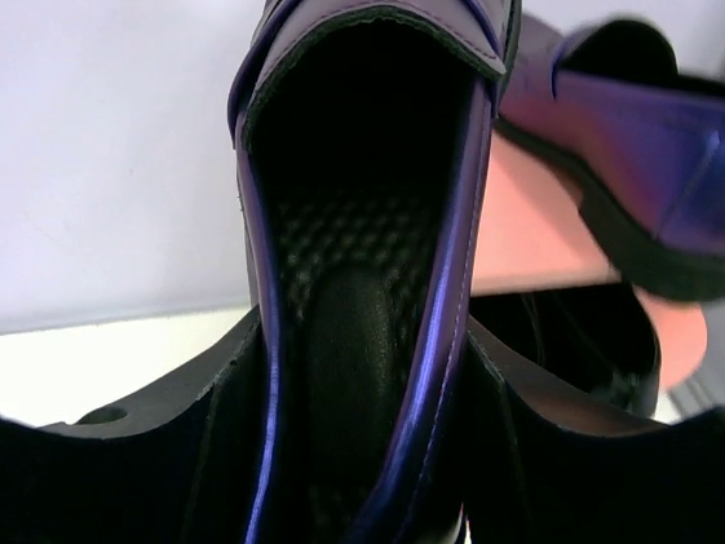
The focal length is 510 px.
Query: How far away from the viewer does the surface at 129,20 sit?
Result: 45 centimeters
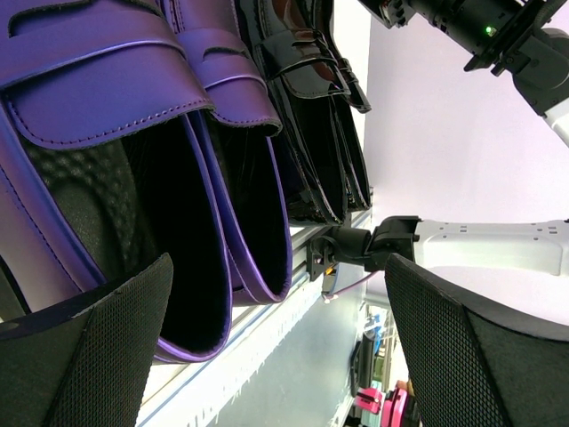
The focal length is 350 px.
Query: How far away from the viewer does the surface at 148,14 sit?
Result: 13 centimeters
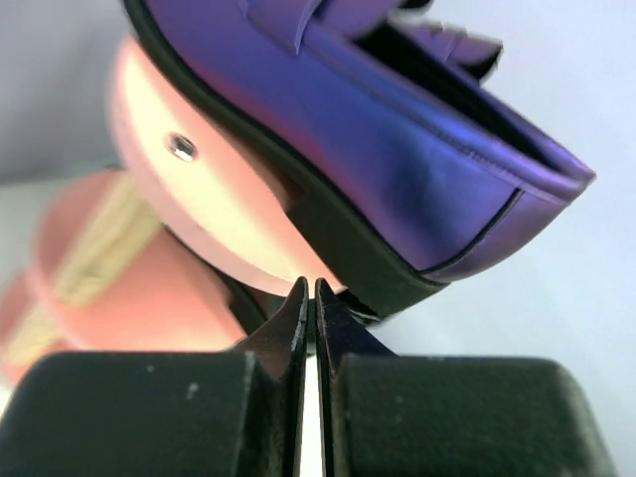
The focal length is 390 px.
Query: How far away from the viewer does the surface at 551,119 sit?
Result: 54 centimeters
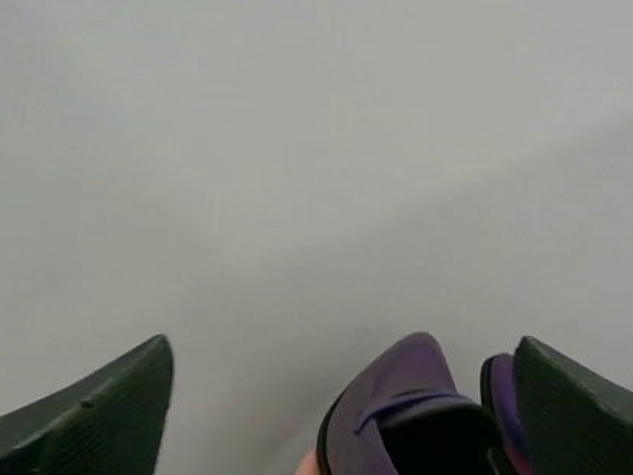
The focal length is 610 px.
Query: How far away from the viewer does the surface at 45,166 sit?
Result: 45 centimeters
